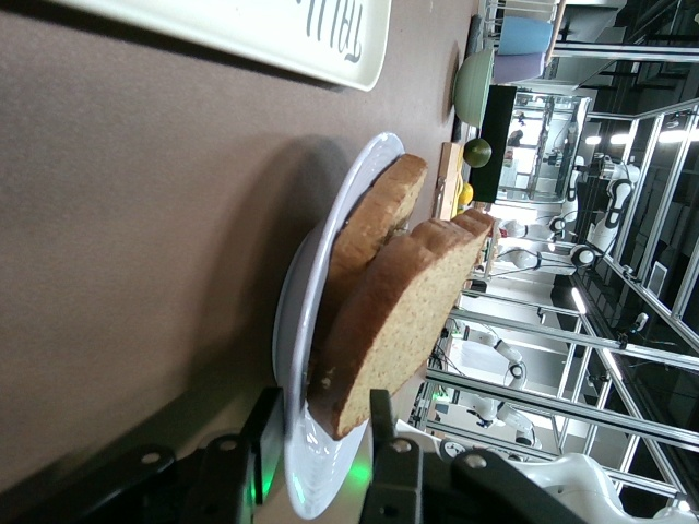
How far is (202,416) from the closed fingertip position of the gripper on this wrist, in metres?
0.049

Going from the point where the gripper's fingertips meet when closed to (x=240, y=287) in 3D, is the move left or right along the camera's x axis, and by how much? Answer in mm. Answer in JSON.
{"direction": "left", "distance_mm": 36}

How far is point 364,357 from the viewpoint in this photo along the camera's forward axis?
172 mm

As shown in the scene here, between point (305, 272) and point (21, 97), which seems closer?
point (21, 97)

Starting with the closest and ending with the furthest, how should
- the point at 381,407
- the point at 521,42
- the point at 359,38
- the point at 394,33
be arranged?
the point at 381,407, the point at 359,38, the point at 394,33, the point at 521,42

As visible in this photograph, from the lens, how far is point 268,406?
0.145m

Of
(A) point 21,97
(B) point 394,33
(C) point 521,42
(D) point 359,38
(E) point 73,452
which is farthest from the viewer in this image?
(C) point 521,42

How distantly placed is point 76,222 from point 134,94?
0.036m

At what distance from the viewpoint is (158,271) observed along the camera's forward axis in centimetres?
12.7

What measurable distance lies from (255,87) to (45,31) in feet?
0.265

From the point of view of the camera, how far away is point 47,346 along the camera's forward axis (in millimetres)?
97

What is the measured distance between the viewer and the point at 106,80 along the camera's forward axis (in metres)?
0.099

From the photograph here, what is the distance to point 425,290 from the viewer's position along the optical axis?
0.634 feet

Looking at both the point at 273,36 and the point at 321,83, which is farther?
the point at 321,83

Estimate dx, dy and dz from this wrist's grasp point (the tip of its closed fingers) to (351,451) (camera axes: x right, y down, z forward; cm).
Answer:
(0.9, 6.3, 12.1)

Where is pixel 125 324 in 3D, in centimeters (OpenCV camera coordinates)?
(-6.4, 1.6, 11.8)

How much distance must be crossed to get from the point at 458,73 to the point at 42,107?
30.24 inches

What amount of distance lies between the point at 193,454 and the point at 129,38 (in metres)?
0.112

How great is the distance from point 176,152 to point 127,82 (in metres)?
0.024

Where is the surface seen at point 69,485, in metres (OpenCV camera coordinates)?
(-0.074, 0.057, 0.110)

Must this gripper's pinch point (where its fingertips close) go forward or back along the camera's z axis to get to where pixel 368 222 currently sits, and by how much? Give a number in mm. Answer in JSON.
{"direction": "forward", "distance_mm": 26}

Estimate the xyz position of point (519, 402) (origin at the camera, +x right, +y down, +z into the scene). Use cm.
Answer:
(53.3, 43.4, 134.8)

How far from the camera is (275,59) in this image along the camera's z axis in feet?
0.481

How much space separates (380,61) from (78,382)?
23.6 cm

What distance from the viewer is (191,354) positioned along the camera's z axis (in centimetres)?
15.1

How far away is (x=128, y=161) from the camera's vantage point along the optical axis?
10.9cm

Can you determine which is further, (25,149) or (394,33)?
(394,33)
